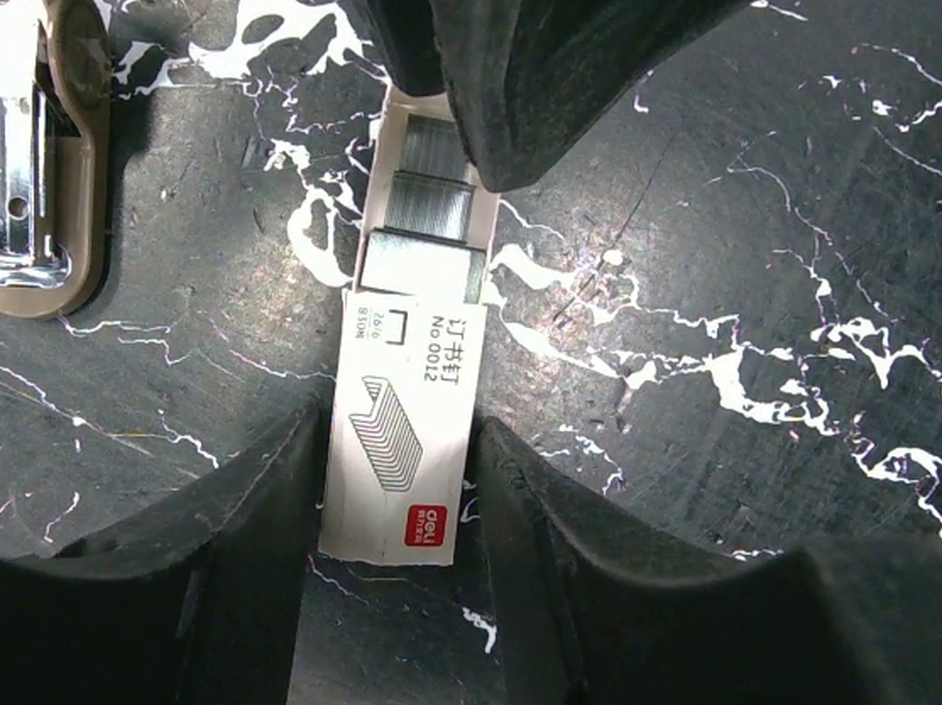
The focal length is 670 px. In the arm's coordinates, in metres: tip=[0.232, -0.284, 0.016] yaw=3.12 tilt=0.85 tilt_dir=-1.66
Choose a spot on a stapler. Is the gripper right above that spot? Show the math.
Stapler: at (9, 139)
Going straight down, the gripper lands at: (393, 429)
Offset right in the picture ≈ -0.076 m
Offset up in the picture ≈ 0.059 m
Picture right, in the arm's axes = (cos(yaw), sin(yaw)) = (cos(3.12), sin(3.12)) = (-1.000, 0.022)
Picture up, in the arm's axes = (-sin(yaw), cos(yaw)) = (-0.022, -1.000)
Move = offset right × picture right + offset up × picture up = -0.076 × (-1.000, 0.022) + 0.059 × (-0.022, -1.000) = (0.075, -0.061) m
New position = tip + move = (0.232, -0.284) + (0.075, -0.061) = (0.307, -0.345) m
Distance to move = √(0.075² + (-0.061)²) = 0.097 m
Lined up (within 0.02 m)? 0.097 ≥ 0.02, so no
